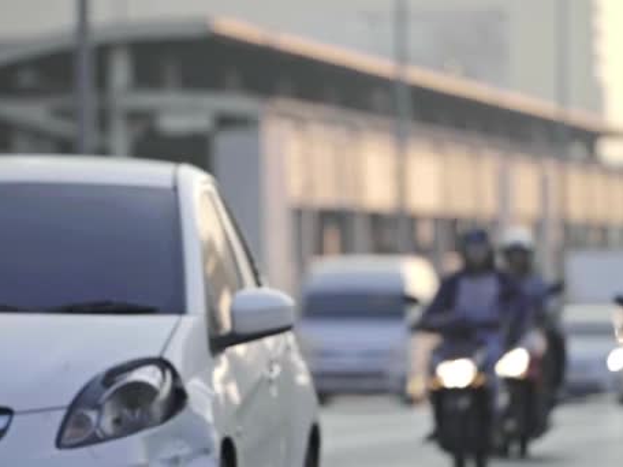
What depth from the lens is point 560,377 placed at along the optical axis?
80.2 ft

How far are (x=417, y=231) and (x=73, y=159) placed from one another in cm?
6549

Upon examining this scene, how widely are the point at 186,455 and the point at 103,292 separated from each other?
893mm

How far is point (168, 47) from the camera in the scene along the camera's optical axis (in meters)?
70.2

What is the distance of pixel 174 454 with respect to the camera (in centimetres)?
729

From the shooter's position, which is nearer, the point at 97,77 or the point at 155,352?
the point at 155,352

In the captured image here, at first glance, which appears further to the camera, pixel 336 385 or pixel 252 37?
pixel 252 37

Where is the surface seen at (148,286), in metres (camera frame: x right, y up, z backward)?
(-0.47, -0.15, -8.14)

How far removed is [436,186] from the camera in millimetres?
75637

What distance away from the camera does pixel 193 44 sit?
69.8m

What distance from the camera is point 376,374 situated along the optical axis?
38785mm

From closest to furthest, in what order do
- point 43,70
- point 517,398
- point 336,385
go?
point 517,398
point 336,385
point 43,70

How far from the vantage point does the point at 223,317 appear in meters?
8.37

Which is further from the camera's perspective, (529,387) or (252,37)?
(252,37)

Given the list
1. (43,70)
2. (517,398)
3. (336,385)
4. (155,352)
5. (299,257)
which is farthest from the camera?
(43,70)

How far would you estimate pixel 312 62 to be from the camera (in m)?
77.7

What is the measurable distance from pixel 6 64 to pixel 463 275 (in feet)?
178

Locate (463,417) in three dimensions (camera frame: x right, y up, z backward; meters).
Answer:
(0.96, -1.16, -17.78)

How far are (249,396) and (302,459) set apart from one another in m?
1.15

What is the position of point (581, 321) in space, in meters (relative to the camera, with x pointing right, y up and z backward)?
(4.32, -1.41, -45.08)

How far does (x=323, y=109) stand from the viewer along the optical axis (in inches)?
2692

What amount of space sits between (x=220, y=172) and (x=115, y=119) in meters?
6.40

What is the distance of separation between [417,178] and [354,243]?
5.32m
